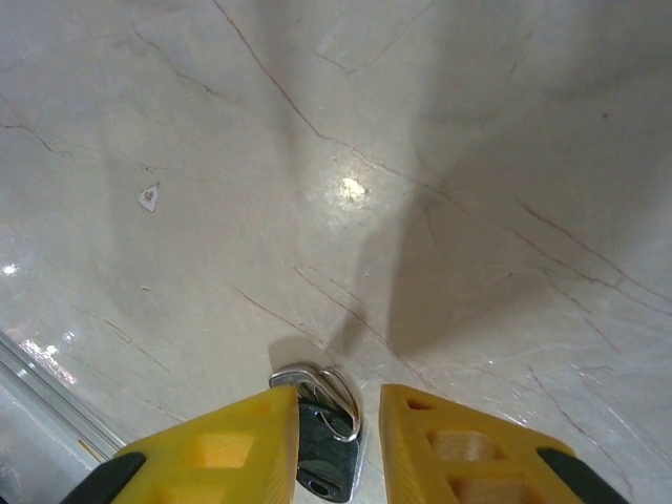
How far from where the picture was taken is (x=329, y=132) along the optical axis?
2.83 inches

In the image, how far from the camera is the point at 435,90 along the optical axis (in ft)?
0.198

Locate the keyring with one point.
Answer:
(328,435)

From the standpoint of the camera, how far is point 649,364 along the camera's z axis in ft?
0.213

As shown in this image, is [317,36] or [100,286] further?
[100,286]

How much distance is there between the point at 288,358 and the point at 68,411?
19.8cm

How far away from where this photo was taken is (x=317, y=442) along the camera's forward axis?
0.115 meters

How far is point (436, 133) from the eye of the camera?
63 mm

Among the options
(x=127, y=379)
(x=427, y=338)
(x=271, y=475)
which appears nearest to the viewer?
(x=271, y=475)

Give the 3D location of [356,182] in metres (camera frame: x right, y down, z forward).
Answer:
(0.005, -0.013, 0.074)

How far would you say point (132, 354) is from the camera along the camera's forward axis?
0.155m

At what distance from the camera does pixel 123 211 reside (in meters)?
0.113

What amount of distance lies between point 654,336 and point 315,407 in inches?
2.97

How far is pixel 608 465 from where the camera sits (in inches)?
3.06

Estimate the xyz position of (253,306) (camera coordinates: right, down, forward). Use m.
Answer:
(-0.020, 0.013, 0.106)

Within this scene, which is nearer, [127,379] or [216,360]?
[216,360]

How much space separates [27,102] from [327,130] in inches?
3.59
